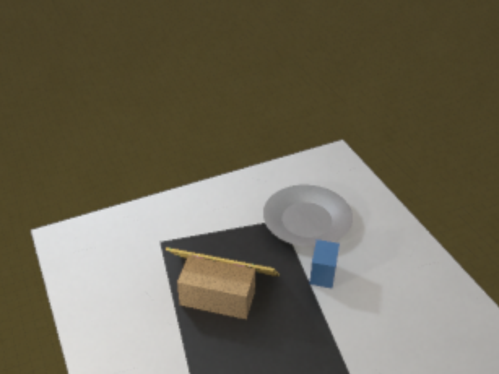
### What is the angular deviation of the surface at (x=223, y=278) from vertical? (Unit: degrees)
90

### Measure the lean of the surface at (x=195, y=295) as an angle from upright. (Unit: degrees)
1

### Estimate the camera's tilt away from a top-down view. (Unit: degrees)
48

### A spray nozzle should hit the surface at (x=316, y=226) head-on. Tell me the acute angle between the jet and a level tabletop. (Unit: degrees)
89

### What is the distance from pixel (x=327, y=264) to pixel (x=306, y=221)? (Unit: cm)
16.0

